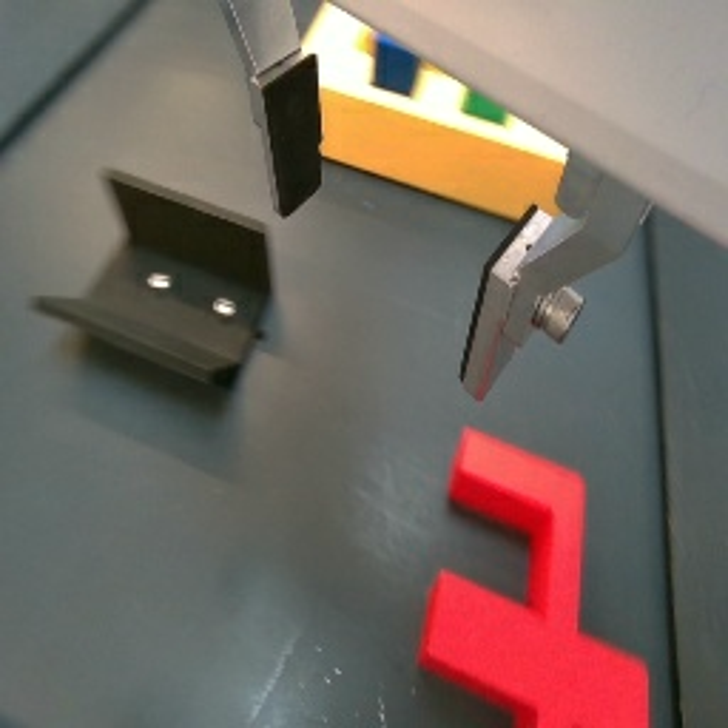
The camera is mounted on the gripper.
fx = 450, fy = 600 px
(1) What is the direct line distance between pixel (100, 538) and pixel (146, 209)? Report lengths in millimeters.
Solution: 164 millimeters
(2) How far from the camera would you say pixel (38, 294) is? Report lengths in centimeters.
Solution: 31 centimeters
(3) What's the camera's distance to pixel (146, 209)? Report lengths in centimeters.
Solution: 30 centimeters
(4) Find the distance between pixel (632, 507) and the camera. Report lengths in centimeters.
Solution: 27 centimeters
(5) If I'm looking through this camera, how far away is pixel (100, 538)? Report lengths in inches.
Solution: 10 inches
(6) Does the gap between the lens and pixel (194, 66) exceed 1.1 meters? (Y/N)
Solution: N
